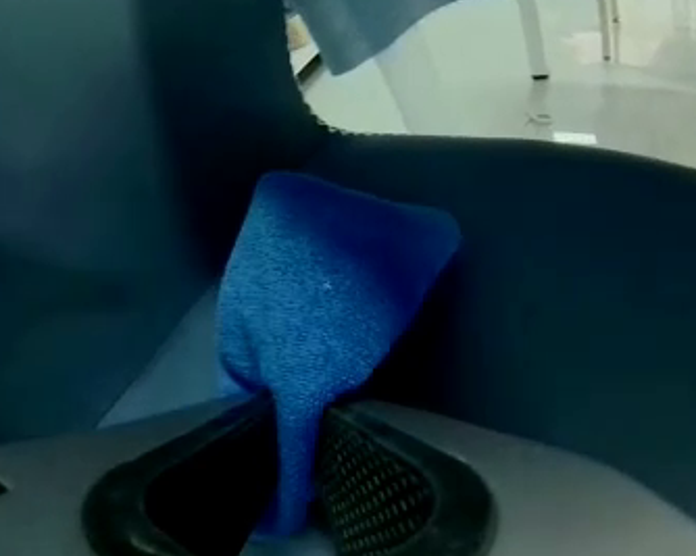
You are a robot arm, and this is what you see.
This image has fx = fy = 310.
the bright blue terry cloth at <321, 282> depth: 10.9cm
the point at <476, 182> depth (from camera): 16.9cm
estimated depth of the point at <544, 82>: 78.1cm
larger camera distance the point at <530, 30> or the point at <259, 344>: the point at <530, 30>
camera-to-point at <269, 377> distance: 10.5cm
